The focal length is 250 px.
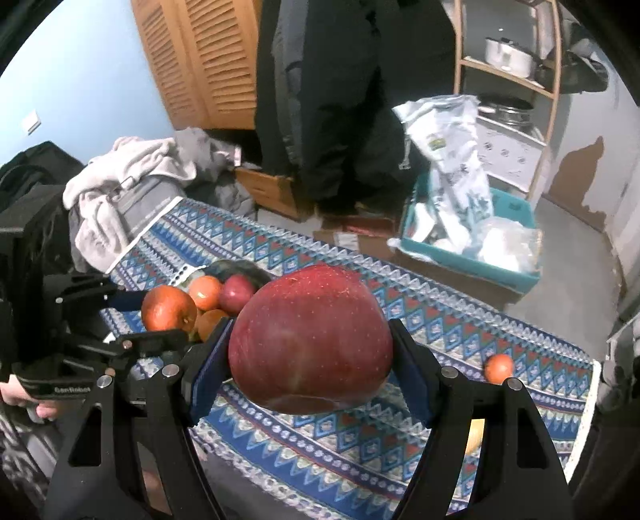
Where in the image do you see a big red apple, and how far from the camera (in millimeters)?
(310, 340), 76 millimeters

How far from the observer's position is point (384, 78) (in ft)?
1.352

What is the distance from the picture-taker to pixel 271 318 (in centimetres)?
8.5

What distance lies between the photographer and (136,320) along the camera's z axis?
1.418 feet

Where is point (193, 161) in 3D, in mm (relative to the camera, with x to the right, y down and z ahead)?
(-422, -354, 781)

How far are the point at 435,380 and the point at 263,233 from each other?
478 millimetres

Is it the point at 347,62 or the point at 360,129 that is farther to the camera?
the point at 360,129

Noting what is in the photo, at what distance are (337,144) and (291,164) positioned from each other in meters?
0.187

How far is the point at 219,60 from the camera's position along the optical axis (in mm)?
588

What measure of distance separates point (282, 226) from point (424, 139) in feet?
2.470

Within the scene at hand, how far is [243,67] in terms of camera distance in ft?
1.894

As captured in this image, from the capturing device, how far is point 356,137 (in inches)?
22.00

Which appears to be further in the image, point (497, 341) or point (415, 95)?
point (415, 95)

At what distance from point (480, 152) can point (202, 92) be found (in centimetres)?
99.0

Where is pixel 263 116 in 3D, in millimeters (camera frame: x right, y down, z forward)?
(-132, -405, 610)

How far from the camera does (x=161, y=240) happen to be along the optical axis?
22.48 inches

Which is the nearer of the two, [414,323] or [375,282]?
[414,323]

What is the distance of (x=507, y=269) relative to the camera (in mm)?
389
